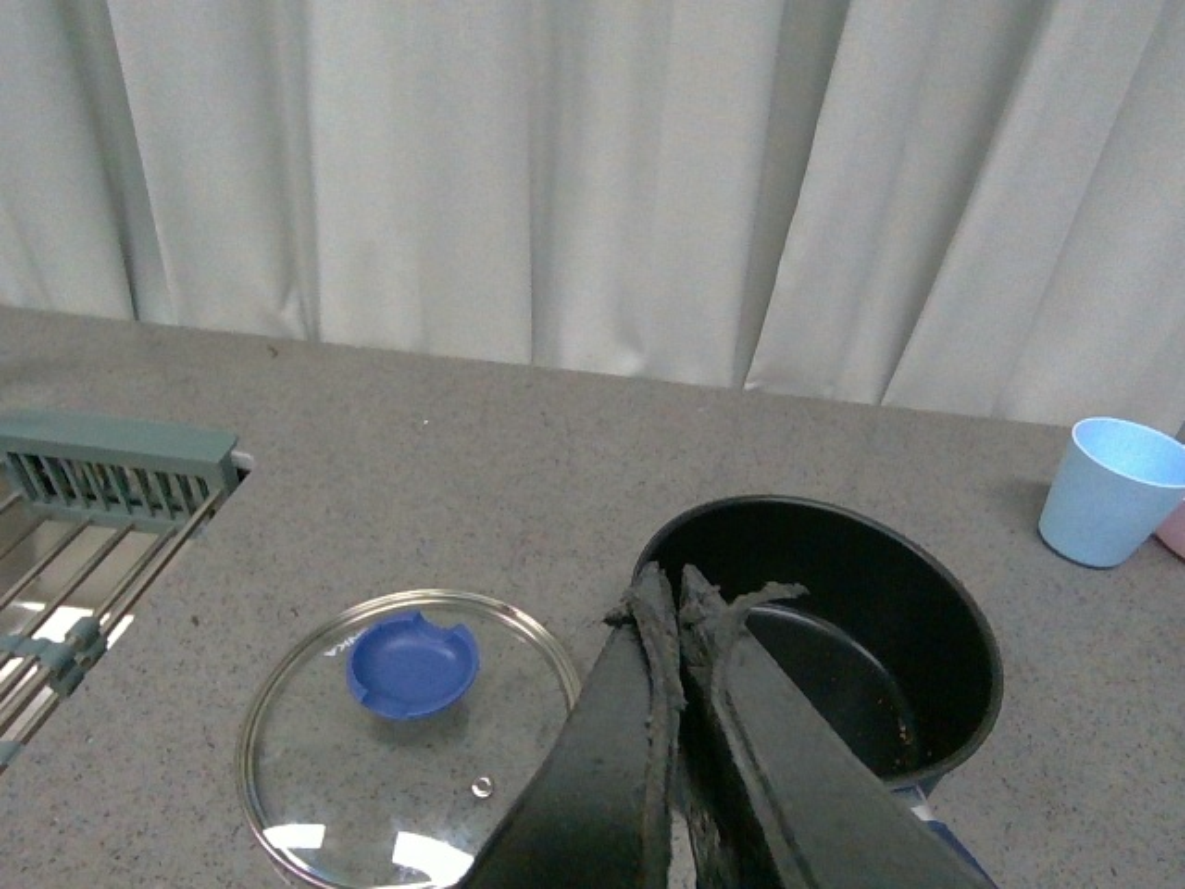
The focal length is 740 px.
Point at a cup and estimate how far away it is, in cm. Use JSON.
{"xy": [1121, 473], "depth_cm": 46.3}
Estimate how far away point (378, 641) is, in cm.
35.6
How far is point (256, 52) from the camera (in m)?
0.567
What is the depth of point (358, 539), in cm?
48.7
